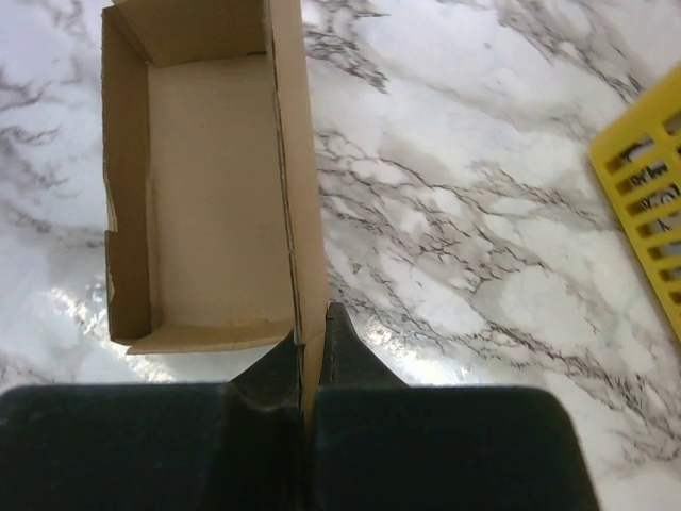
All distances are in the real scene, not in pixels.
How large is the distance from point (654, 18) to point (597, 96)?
0.080 metres

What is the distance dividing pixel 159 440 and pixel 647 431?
1.022 feet

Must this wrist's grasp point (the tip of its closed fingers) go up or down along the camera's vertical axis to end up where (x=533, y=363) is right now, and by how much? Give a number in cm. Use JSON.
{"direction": "down", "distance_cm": 4.5}

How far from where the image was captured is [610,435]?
25.0cm

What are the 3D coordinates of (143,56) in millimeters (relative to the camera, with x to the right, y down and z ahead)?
(-119, -119, 245)

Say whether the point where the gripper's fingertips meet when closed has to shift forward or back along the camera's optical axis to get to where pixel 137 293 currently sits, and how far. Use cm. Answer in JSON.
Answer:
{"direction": "forward", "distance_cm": 7.1}

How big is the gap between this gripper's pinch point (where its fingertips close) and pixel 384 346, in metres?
0.108

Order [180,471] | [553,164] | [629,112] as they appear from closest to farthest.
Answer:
[180,471] → [629,112] → [553,164]

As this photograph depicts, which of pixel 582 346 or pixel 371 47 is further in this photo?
pixel 371 47

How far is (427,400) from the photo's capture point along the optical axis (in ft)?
0.109

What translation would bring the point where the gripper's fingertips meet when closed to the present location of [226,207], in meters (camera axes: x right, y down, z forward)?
(-0.063, -0.049, 0.096)

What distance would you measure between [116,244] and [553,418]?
0.716ft

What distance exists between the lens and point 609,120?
284mm

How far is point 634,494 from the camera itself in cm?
24.6

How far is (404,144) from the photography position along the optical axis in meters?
0.269

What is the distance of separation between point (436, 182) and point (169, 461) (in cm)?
25.5

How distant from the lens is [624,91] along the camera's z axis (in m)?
0.288

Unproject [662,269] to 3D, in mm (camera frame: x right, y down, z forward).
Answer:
(187, 7, 242)

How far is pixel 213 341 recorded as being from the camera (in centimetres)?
20.7

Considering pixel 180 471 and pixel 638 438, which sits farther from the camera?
pixel 638 438

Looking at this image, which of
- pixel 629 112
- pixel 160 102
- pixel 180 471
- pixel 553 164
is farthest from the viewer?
pixel 553 164

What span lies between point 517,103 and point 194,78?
8.29 inches

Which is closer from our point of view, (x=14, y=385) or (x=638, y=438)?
(x=14, y=385)

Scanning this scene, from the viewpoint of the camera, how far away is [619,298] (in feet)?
0.866

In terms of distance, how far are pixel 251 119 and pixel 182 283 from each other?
106 mm

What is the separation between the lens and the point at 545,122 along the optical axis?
27.9 cm

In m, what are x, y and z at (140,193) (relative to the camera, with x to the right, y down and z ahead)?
(-0.113, -0.036, 0.233)
